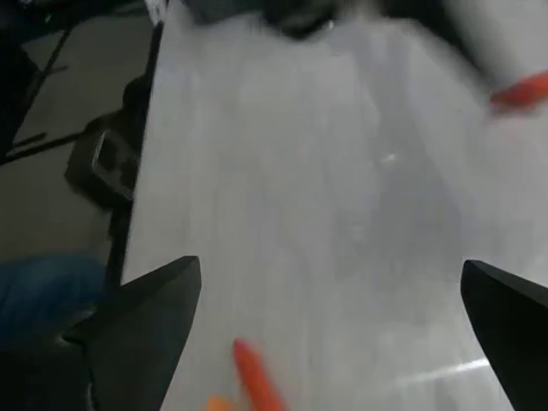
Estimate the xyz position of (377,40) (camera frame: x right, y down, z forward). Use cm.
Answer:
(9.5, -15.1, 33.2)

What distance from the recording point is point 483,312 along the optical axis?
92mm

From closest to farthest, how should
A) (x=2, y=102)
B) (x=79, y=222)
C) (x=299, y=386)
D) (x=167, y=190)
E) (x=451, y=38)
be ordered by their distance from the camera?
(x=451, y=38)
(x=299, y=386)
(x=167, y=190)
(x=79, y=222)
(x=2, y=102)

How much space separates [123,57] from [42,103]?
57.3 centimetres

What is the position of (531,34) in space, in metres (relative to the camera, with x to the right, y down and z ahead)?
(0.202, -0.134, 0.275)

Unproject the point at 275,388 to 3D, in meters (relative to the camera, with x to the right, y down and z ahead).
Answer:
(0.001, 0.091, 0.183)

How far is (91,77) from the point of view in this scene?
2.408m

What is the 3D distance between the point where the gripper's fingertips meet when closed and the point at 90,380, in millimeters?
68

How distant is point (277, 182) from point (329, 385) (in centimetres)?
13.8

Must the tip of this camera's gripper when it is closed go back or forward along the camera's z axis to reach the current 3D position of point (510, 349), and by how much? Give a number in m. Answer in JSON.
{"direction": "back", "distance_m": 0.026}

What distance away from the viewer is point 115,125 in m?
0.318

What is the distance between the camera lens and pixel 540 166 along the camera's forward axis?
208 mm

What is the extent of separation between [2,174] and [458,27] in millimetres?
2401

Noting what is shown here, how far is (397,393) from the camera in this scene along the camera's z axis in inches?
6.48

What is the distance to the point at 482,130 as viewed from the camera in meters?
0.236

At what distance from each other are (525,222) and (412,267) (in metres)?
0.066

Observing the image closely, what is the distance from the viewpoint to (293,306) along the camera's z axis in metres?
0.206

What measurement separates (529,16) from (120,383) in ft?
1.230

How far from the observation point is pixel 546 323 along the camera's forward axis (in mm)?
72

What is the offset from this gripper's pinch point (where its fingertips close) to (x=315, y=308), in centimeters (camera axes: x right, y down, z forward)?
(0.5, 3.7, 9.3)

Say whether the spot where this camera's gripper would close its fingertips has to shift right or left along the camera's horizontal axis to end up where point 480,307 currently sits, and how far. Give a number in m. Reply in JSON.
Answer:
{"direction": "right", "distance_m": 0.036}

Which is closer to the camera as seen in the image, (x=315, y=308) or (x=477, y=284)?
(x=477, y=284)

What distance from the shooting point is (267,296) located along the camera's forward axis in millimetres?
215

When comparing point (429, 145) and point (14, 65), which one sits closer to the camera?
point (429, 145)

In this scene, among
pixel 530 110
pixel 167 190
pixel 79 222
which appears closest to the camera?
pixel 530 110

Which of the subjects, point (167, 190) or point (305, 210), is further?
point (167, 190)

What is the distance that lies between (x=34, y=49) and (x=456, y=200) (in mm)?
3314
